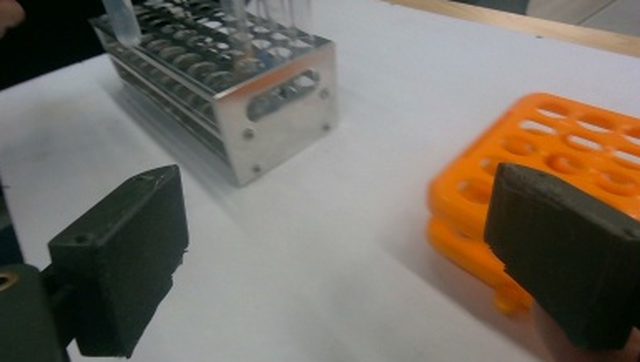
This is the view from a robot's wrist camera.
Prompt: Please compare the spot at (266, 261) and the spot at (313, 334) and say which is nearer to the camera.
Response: the spot at (313, 334)

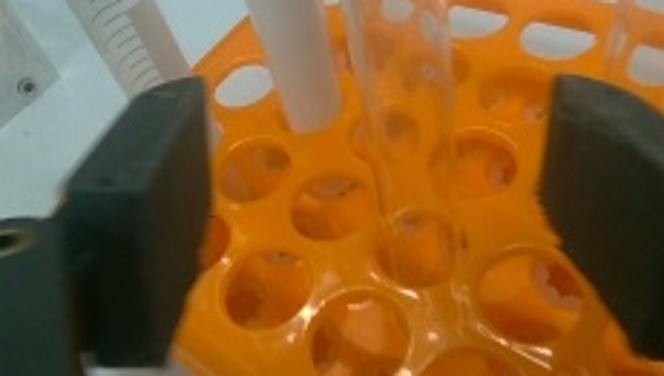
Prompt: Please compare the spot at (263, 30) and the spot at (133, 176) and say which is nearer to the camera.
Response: the spot at (133, 176)

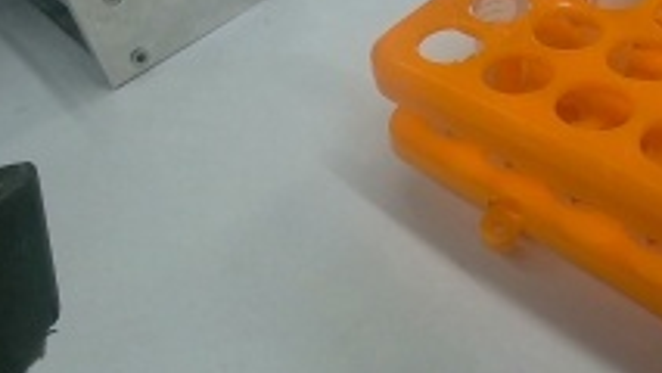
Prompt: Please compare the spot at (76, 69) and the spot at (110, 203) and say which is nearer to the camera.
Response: the spot at (110, 203)

